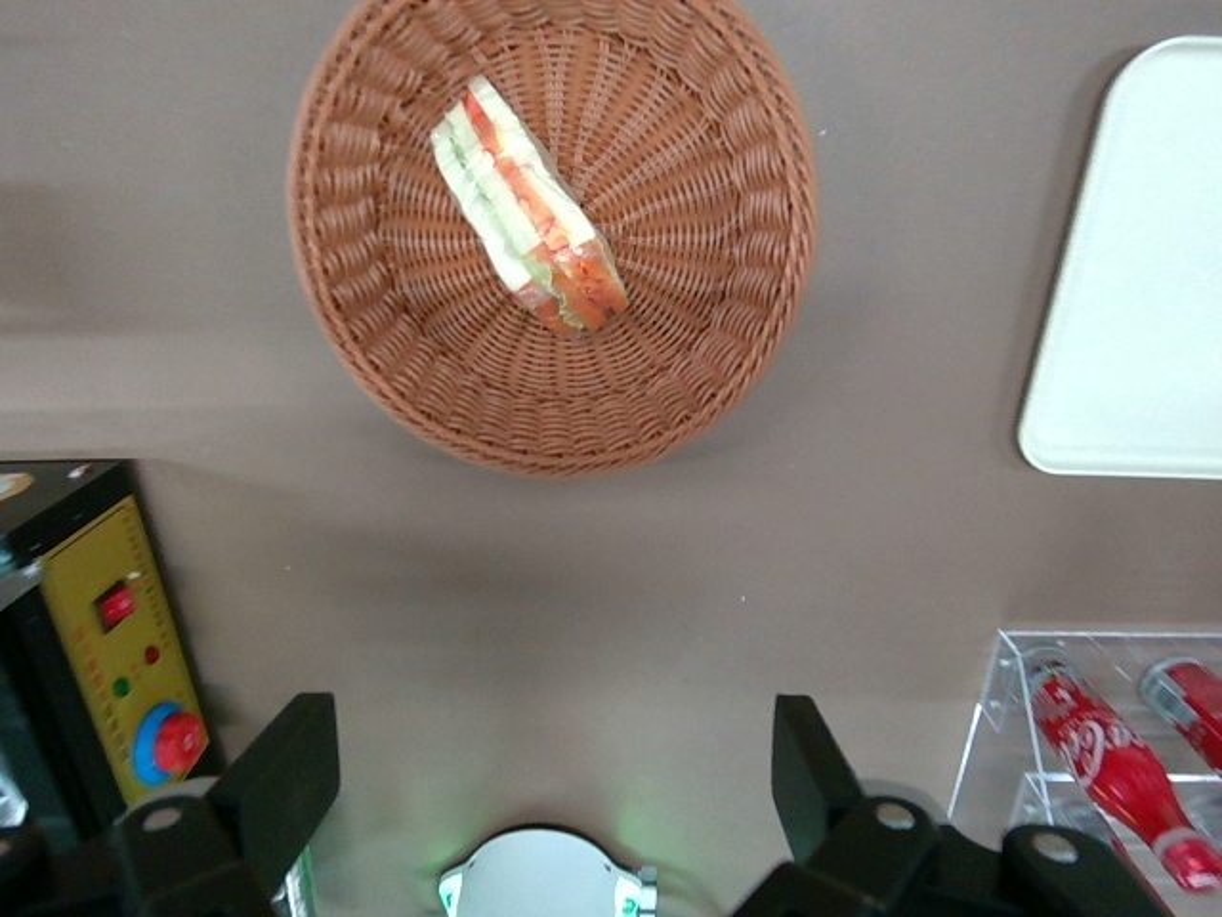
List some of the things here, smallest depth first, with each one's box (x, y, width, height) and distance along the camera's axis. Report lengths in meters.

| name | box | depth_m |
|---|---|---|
| wrapped sandwich | [432, 76, 194, 260] | 0.354 |
| brown wicker basket | [288, 0, 529, 478] | 0.429 |
| red soda bottle | [1025, 650, 197, 242] | 0.476 |
| yellow black control box | [0, 462, 221, 377] | 0.480 |
| white tray | [1018, 36, 204, 442] | 0.492 |
| clear acrylic bin | [949, 630, 273, 287] | 0.633 |

